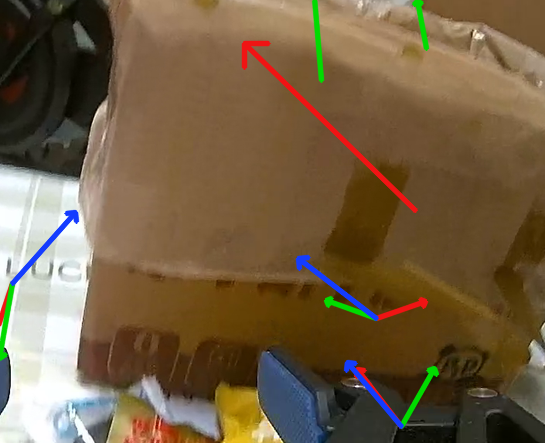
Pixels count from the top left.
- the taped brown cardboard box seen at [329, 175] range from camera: 24.8 cm
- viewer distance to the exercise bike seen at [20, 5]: 104.4 cm
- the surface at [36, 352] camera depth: 30.0 cm
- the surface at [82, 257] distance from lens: 38.6 cm
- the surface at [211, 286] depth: 27.0 cm
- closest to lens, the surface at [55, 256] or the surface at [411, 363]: the surface at [411, 363]
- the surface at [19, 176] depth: 44.8 cm
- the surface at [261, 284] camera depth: 27.3 cm
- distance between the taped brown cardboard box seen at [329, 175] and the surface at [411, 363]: 13.0 cm
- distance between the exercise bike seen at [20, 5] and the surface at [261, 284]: 103.6 cm
